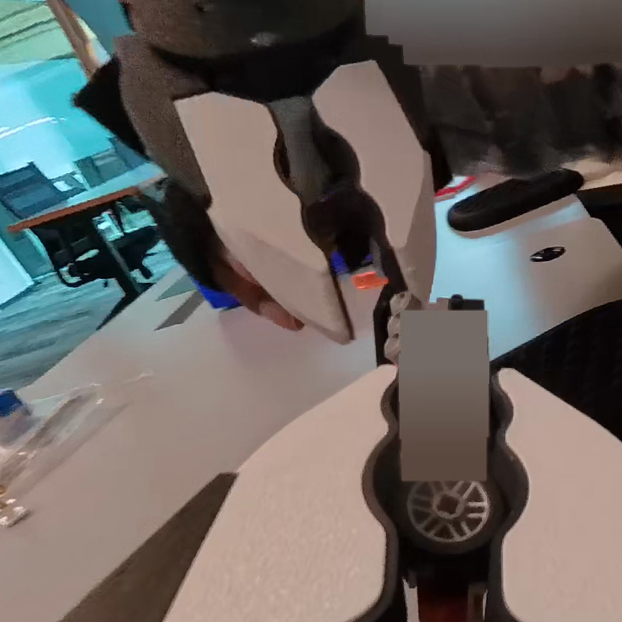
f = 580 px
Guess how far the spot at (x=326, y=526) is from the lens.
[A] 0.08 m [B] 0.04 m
A
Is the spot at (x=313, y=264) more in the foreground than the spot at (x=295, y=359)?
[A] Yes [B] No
A
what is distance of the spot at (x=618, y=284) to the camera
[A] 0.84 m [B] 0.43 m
B
